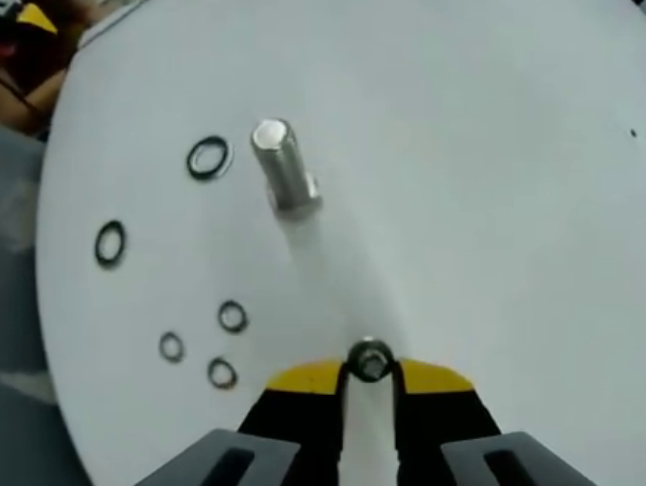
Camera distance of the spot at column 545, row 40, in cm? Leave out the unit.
22.3

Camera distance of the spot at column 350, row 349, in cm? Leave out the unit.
15.9

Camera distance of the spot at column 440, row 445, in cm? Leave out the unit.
6.0

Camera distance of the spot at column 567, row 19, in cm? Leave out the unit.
23.8

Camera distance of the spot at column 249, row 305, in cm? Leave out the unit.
17.3

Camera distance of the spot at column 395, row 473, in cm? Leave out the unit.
13.9

